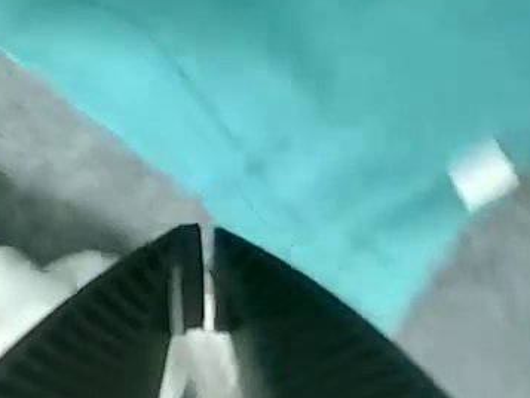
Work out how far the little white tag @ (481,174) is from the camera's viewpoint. 18.1 centimeters
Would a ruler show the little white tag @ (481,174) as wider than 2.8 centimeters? no
